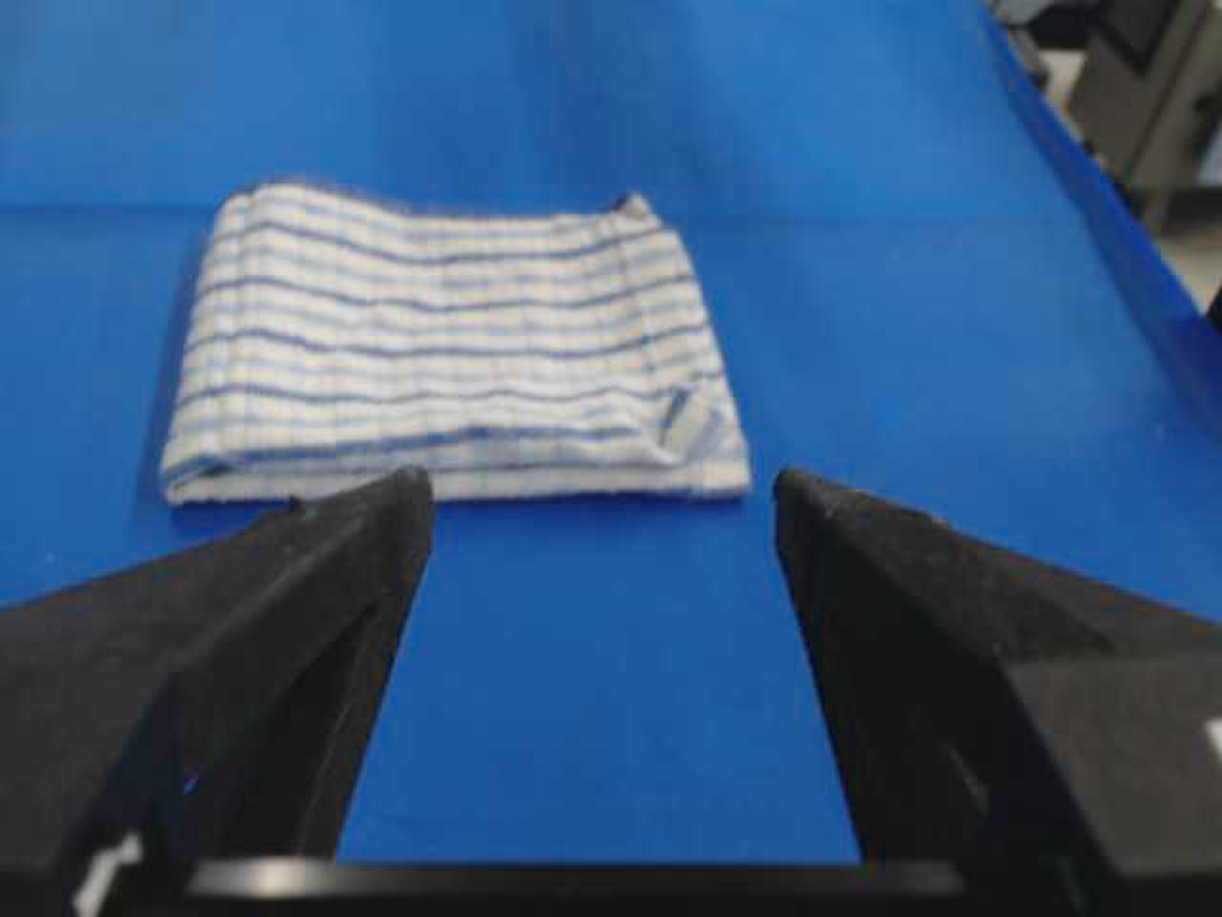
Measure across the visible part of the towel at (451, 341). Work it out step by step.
True size ≈ 18.5 cm
Endpoints: (184, 345), (715, 338)
Apparent size = √((715 - 184)² + (345 - 338)²) = 531 px
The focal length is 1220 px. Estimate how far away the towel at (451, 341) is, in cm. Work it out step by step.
Distance = focal length · true size / apparent size = 1220 · 18.5 / 531 = 42.5 cm
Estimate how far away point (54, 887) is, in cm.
8.1
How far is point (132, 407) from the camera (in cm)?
40.4
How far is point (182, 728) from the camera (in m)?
0.091
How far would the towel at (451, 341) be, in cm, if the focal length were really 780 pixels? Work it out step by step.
Distance = focal length · true size / apparent size = 780 · 18.5 / 531 = 27.2 cm
